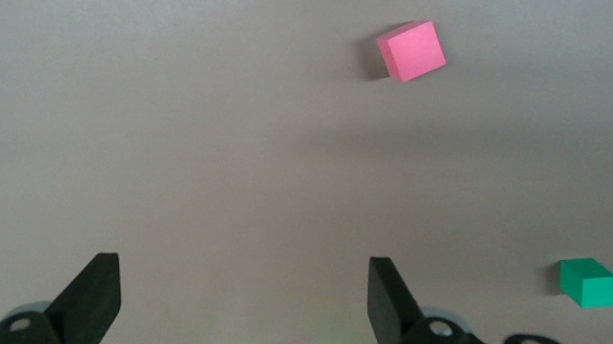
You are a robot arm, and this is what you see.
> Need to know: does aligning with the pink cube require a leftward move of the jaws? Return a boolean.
False
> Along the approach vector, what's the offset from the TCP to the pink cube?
381 millimeters
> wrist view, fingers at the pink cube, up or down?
Up
